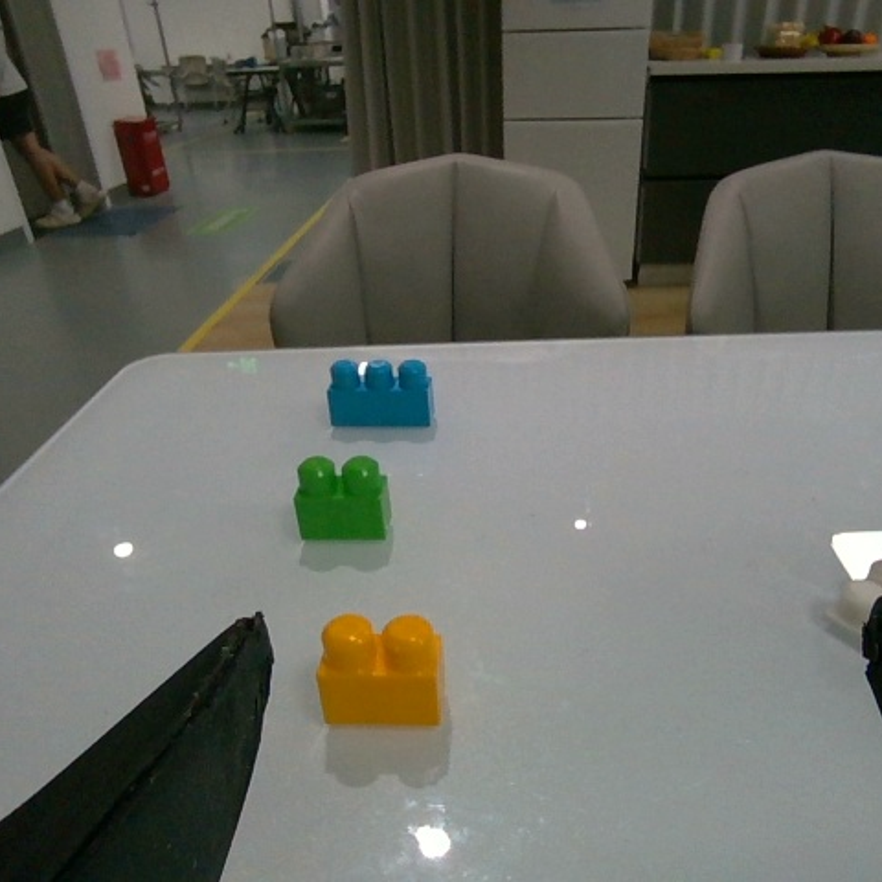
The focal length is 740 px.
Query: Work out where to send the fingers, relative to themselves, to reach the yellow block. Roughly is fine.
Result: left 0.06 metres, down 0.22 metres and forward 0.20 metres
